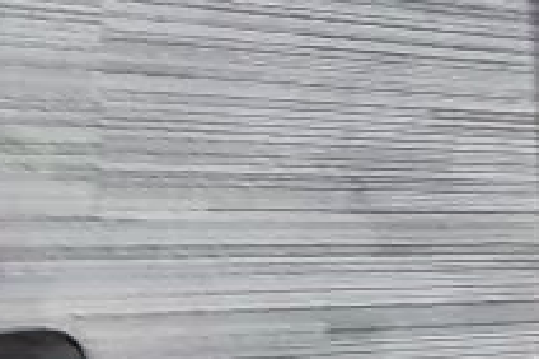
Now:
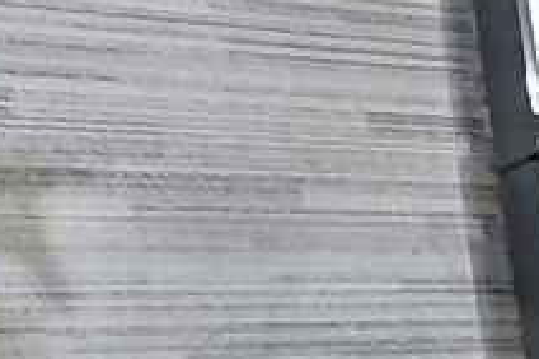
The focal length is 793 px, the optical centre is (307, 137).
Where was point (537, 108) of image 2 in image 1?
out of view
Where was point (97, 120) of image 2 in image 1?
out of view
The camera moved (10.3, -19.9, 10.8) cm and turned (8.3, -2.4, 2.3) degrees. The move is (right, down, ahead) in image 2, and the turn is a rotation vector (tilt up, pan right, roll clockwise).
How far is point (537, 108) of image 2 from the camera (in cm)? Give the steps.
In image 1: out of view, so can't triangulate
Estimated depth ~ 65.7 cm
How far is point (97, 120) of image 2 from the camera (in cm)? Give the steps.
In image 1: out of view, so can't triangulate
Estimated depth ~ 66.5 cm
